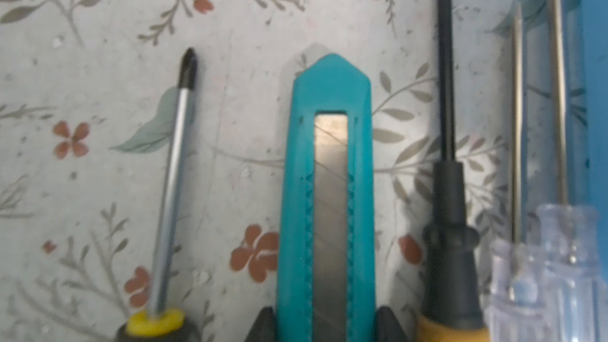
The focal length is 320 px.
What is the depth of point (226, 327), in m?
0.099
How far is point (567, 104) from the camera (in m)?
0.103
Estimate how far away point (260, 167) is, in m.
0.102
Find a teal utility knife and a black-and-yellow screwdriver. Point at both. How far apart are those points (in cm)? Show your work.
Teal utility knife: pixel (328, 302), depth ≈ 8.7 cm
Black-and-yellow screwdriver: pixel (159, 338), depth ≈ 8.6 cm
Difference across the image ≈ 4.6 cm
Depth difference = 8.7 − 8.6 = 0.1 cm
Total distance = √(difference across the image² + depth difference²) = √(4.6² + 0.1²) = 4.6 cm
